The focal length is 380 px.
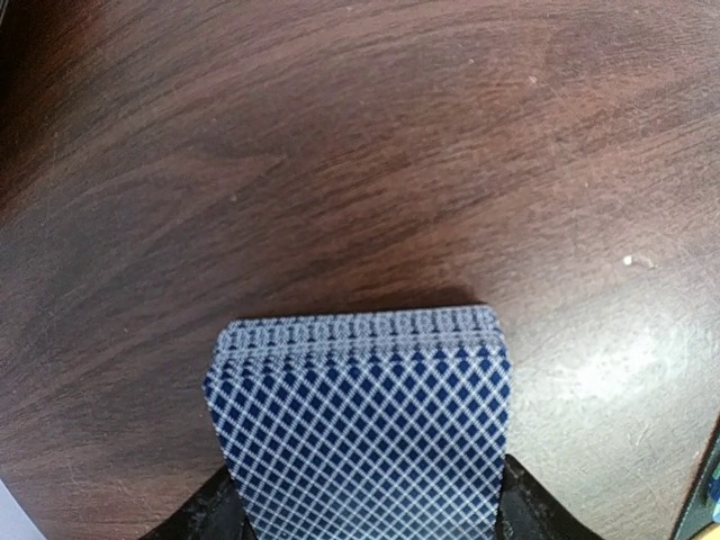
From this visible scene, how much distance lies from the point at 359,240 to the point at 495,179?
32mm

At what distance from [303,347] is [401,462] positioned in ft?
0.100

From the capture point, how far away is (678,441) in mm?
93

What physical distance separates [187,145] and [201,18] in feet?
0.105

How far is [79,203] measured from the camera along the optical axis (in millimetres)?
79

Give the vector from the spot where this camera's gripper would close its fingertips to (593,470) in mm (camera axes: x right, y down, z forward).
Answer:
(69, 6, 1)

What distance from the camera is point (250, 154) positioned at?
3.02 inches

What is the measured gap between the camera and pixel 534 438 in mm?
91

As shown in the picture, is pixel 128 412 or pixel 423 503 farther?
pixel 128 412

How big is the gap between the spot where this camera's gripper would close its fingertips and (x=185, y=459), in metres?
0.057

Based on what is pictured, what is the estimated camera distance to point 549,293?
8.2 centimetres

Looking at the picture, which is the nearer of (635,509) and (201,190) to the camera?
(201,190)

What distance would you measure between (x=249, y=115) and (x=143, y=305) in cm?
5.4

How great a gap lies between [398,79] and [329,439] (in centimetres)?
7.5

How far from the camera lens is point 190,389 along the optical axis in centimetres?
9.0

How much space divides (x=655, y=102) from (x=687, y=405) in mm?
94

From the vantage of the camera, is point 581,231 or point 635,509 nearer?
point 581,231

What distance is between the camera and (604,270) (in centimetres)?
8.0

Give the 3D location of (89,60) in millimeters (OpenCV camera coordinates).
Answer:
(-75, -60, 71)

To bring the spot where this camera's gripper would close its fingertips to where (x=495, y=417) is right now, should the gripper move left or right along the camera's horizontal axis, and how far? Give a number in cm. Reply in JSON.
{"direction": "right", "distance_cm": 2.3}

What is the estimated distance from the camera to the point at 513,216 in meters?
0.078

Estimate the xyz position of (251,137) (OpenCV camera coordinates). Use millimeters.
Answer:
(-26, -31, 76)

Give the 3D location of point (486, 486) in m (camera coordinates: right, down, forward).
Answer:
(0.027, 0.046, 0.075)

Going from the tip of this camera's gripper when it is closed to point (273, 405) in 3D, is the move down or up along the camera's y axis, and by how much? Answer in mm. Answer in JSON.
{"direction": "up", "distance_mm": 30}

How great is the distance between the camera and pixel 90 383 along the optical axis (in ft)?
0.301
